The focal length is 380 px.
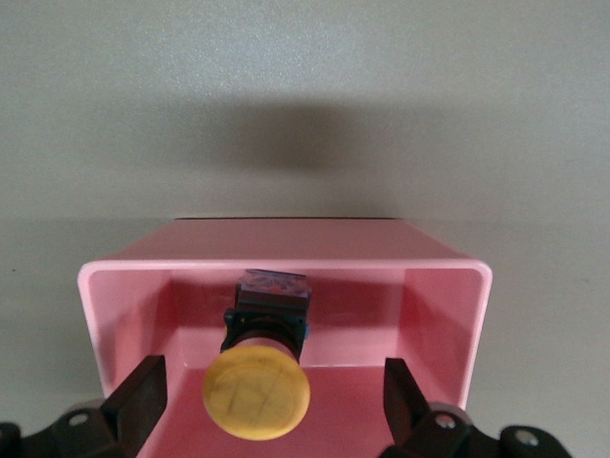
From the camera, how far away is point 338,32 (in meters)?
0.17

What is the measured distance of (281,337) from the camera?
14.6 cm

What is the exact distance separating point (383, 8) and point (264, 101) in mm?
68

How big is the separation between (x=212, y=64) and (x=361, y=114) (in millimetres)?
74

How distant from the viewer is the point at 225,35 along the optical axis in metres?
0.17

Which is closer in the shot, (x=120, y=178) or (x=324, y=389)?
(x=120, y=178)

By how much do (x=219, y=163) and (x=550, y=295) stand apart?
0.20 meters

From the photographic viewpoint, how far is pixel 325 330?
0.22 m

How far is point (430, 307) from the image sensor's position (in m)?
0.18

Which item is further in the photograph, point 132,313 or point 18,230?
point 18,230

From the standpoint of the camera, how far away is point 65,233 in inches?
7.75

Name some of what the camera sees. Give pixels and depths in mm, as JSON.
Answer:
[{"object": "yellow button", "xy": [258, 389], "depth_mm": 129}, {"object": "pink bin", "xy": [282, 253], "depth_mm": 139}]

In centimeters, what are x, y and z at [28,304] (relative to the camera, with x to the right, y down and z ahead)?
(-15.4, 4.2, 20.9)

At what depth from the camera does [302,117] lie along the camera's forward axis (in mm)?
184

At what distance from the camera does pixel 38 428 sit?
9.31 inches

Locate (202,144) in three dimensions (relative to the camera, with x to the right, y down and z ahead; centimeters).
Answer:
(-5.0, -4.1, 18.6)
